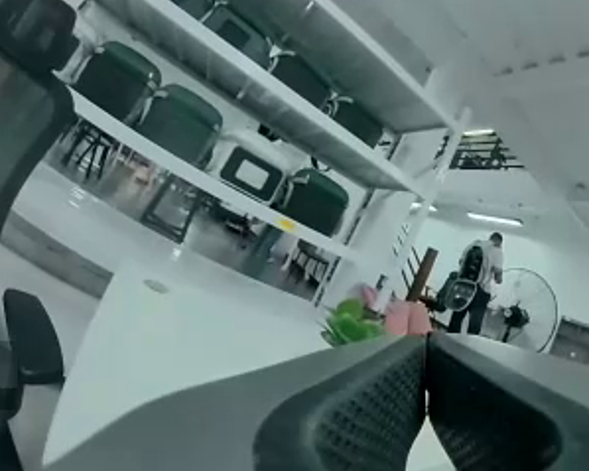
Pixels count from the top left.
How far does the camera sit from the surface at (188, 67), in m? 1.51
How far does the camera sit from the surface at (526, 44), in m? 1.45
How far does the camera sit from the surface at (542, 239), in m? 3.80
